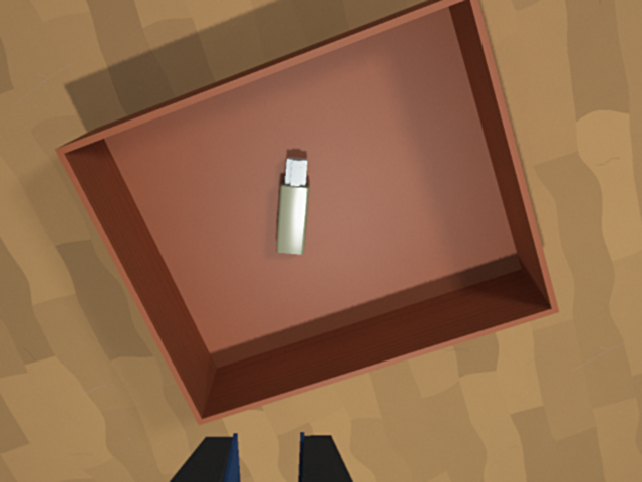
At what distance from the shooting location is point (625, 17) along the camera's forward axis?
34.0 cm

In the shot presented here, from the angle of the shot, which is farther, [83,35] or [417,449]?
[417,449]

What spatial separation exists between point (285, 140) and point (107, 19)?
117 millimetres

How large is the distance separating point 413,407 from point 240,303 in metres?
0.141

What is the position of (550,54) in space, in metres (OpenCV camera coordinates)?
(0.129, -0.104, 0.347)

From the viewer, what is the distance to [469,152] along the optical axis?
0.363m

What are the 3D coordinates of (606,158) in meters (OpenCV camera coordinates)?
(0.169, -0.049, 0.367)

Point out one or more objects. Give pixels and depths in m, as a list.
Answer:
- plug (293, 208): 0.361 m
- bin (376, 214): 0.376 m

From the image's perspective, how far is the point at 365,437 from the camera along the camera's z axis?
43.7cm

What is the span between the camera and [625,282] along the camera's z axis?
0.395m

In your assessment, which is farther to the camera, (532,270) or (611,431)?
(611,431)

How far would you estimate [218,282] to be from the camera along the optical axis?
0.392 metres

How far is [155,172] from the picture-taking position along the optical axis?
0.367 m

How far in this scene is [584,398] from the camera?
1.396 feet

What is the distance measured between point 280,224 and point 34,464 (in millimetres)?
262

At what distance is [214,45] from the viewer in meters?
0.345

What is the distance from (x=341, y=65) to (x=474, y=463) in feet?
0.962
